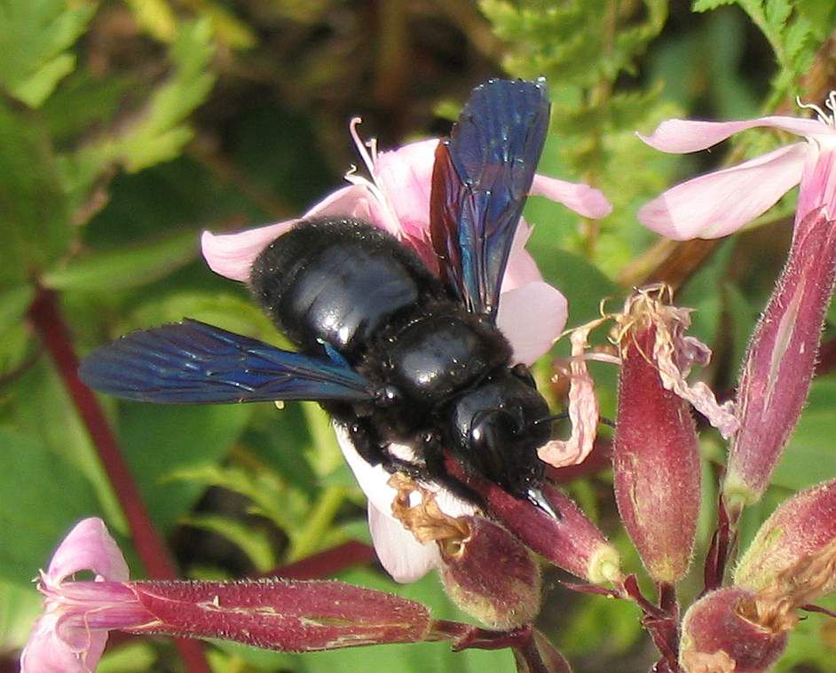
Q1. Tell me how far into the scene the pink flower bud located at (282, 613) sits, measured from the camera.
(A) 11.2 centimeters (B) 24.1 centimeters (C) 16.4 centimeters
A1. (A)

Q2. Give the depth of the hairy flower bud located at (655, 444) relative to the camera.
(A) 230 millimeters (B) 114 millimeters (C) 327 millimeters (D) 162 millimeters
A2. (B)

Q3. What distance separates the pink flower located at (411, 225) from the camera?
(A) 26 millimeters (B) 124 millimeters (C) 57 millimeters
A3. (B)

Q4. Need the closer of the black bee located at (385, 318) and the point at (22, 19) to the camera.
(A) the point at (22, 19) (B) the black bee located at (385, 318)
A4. (B)

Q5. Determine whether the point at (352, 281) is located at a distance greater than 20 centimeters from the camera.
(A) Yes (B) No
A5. (B)

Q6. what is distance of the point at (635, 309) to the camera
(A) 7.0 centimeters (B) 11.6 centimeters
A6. (B)

